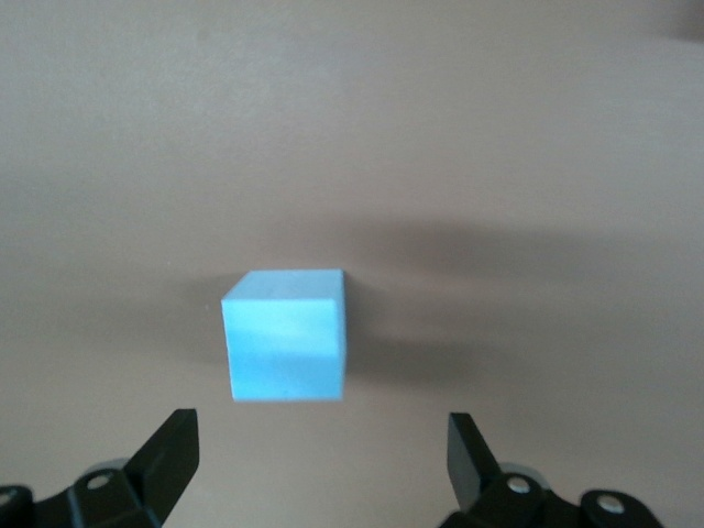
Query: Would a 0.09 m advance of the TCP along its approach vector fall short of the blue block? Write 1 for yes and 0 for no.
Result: 0
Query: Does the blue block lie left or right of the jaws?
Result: left
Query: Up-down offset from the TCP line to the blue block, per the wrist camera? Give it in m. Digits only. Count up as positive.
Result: 0.029
